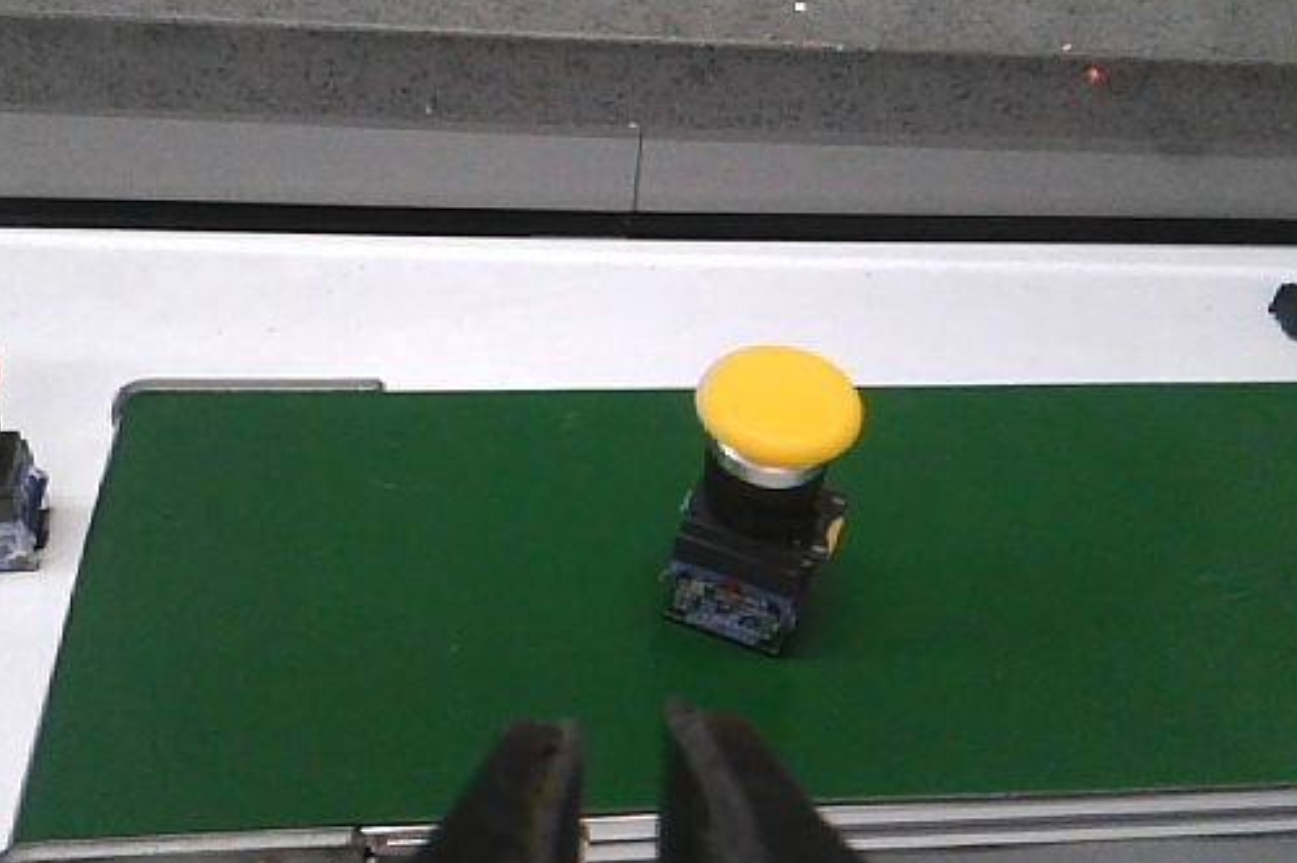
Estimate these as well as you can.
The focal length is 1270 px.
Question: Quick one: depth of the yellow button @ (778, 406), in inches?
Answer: Somewhere near 11.3 in.

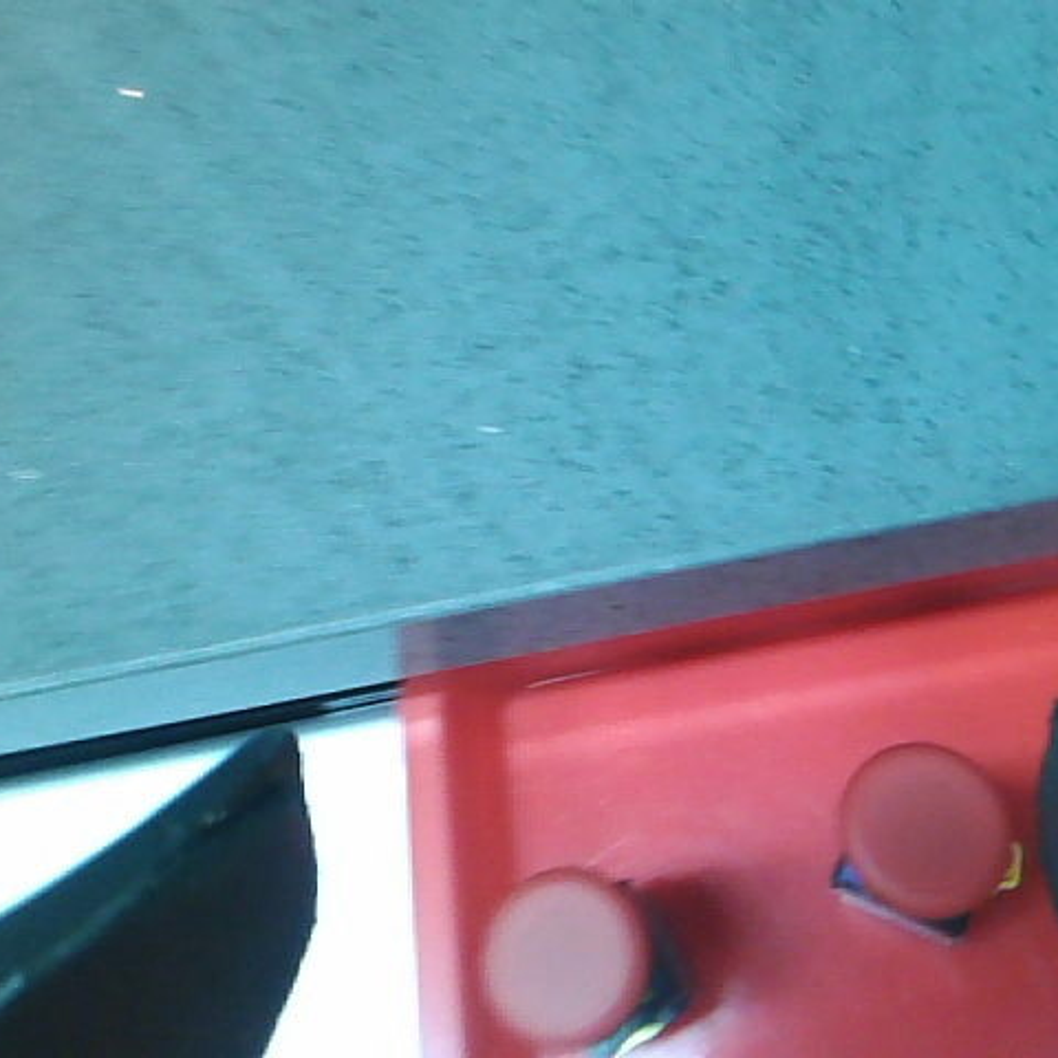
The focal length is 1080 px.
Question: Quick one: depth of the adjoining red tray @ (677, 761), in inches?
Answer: Somewhere near 12.9 in.

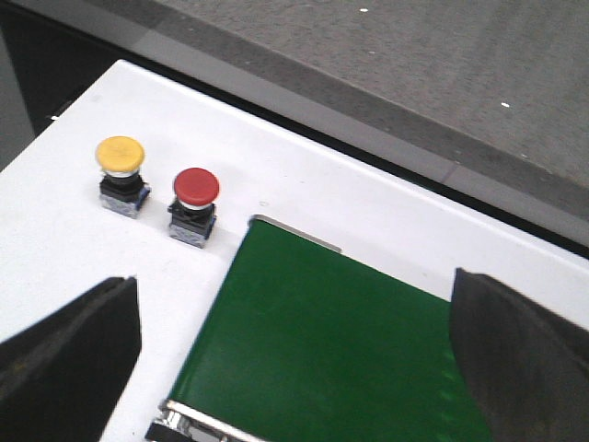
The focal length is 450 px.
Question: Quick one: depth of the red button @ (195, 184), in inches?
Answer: Somewhere near 14.8 in.

